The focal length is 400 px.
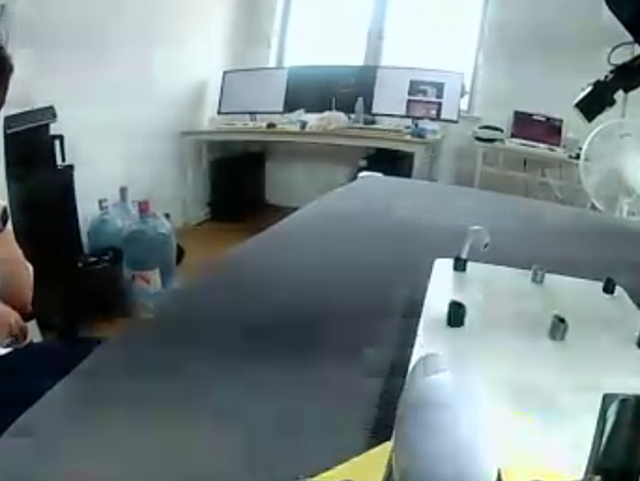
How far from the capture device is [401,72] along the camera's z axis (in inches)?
92.65

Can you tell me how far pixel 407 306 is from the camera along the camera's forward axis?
0.793 feet

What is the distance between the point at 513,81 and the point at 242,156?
2067mm

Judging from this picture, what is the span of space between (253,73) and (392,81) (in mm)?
1006

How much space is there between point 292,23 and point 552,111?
213.3 cm

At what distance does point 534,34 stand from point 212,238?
8.444 feet

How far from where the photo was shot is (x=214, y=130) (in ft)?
8.27

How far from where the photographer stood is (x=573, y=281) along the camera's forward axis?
0.850ft

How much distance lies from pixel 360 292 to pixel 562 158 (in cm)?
216.9

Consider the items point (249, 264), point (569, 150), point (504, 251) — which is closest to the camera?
point (249, 264)

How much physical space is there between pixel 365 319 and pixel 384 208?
262 mm

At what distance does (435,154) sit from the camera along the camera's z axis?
7.938 ft

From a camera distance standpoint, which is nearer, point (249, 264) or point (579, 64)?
point (249, 264)

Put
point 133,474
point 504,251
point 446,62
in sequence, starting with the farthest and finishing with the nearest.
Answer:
point 446,62, point 504,251, point 133,474

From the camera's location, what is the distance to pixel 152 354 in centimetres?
19.8

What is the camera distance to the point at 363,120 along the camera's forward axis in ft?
8.02

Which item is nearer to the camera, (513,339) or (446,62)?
(513,339)

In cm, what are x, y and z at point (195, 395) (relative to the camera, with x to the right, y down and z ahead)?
(-6.1, 6.7, 16.7)

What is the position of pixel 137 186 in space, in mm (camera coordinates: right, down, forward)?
(-1222, -380, 2391)

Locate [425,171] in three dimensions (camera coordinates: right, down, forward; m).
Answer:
(0.617, -0.425, 2.293)

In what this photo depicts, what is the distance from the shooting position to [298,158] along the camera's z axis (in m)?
3.07

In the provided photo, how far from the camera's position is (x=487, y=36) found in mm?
2322
